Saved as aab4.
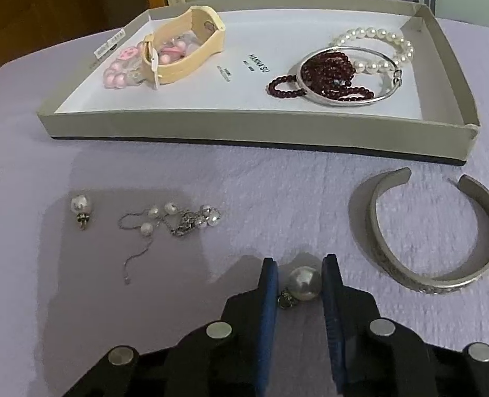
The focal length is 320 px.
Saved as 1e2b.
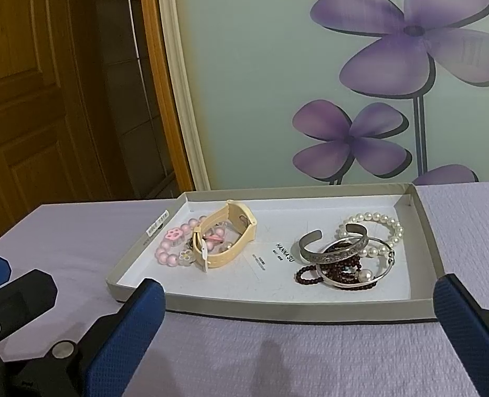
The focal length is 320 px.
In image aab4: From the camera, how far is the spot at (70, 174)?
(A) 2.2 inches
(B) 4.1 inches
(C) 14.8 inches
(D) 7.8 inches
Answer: D
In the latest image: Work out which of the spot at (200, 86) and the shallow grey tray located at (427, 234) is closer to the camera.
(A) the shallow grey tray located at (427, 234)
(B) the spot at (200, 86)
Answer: A
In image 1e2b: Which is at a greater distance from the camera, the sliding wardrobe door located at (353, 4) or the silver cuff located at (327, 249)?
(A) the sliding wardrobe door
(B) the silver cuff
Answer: A
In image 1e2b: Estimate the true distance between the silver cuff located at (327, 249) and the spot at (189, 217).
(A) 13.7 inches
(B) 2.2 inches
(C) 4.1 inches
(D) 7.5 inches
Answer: D
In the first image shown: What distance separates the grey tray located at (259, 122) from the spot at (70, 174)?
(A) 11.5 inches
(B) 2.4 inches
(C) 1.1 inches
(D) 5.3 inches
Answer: D
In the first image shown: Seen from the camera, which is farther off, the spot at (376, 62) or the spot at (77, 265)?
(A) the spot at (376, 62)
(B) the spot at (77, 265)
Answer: A
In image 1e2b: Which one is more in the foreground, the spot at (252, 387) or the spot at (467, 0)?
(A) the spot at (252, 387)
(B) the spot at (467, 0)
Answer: A
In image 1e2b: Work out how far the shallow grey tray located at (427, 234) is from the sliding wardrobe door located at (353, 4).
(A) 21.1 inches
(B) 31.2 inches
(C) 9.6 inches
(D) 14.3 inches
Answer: A
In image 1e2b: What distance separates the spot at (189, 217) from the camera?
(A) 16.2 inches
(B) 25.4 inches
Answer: A
